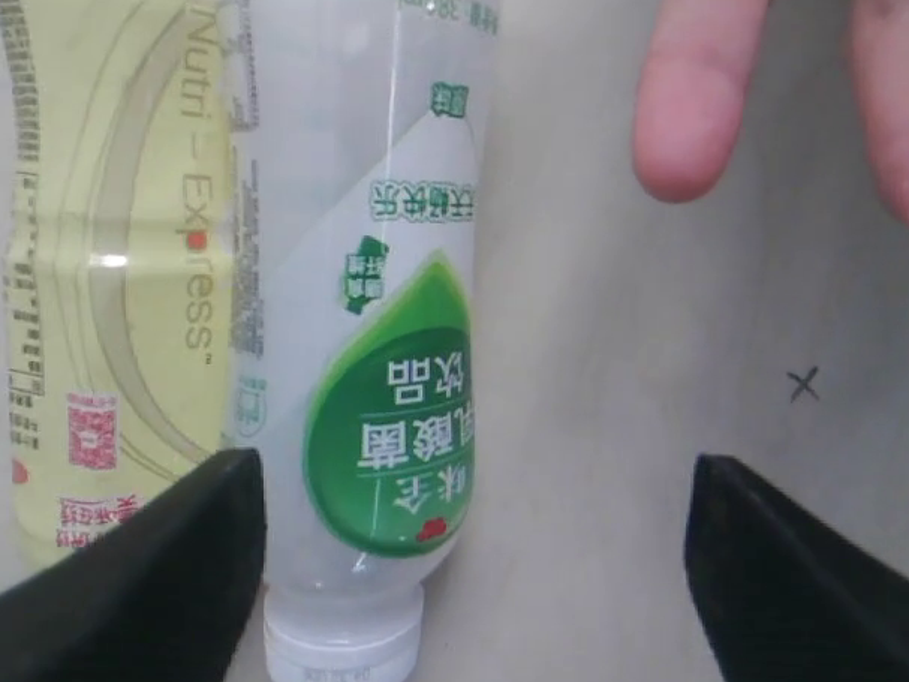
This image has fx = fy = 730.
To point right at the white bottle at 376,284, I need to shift 0.023 metres left and 0.023 metres up.
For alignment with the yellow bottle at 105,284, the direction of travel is left.
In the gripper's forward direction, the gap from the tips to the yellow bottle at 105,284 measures 0.066 metres.
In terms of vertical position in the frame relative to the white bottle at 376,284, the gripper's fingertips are further down.
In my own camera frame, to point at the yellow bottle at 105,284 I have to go up.
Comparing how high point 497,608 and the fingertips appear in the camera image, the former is lower.
